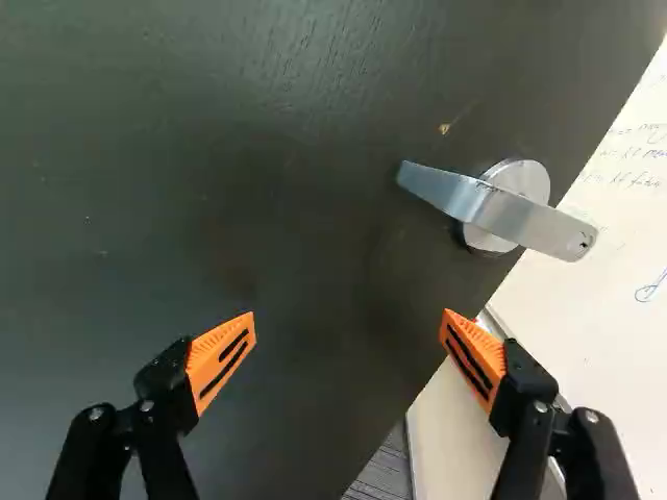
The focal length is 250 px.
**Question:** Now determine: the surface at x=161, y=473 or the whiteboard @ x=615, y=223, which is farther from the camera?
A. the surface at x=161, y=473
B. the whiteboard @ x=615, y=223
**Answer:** B. the whiteboard @ x=615, y=223

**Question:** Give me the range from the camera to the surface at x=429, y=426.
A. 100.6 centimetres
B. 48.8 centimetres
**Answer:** A. 100.6 centimetres

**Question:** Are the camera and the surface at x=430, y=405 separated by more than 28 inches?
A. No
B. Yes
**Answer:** B. Yes

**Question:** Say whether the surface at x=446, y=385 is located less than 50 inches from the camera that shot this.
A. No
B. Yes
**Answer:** B. Yes

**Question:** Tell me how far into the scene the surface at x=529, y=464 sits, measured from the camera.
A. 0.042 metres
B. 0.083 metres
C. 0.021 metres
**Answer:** B. 0.083 metres

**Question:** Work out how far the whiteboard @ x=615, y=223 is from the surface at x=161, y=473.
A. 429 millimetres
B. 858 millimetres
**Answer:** B. 858 millimetres

